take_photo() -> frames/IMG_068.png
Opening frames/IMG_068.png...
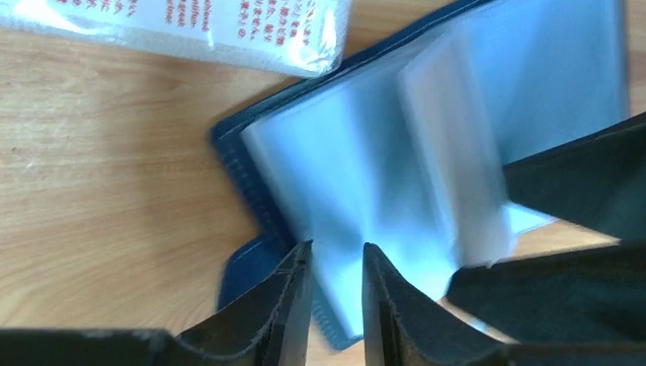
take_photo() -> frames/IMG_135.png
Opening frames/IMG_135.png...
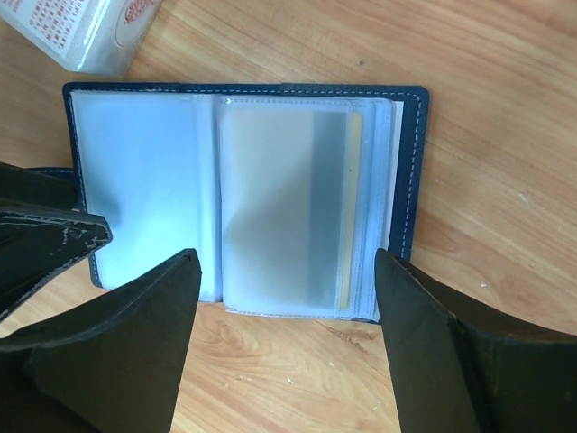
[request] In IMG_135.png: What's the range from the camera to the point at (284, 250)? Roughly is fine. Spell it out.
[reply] Seventeen centimetres.
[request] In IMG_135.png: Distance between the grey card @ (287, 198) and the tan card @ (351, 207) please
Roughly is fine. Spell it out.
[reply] Three centimetres.
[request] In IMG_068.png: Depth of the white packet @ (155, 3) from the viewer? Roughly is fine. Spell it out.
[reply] Nine centimetres.
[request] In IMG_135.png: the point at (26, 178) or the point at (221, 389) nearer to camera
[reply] The point at (26, 178).
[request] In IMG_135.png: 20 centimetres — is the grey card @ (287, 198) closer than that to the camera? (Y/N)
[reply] Y.
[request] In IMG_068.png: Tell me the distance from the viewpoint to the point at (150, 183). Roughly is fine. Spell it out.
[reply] Thirteen centimetres.
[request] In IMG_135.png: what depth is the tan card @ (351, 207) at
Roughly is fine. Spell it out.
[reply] Sixteen centimetres.
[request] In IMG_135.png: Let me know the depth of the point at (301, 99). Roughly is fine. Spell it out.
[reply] Fifteen centimetres.
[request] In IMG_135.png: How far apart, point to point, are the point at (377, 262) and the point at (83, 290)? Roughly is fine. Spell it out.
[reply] Sixteen centimetres.
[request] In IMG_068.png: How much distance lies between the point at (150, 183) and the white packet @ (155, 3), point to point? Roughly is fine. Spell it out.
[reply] Six centimetres.
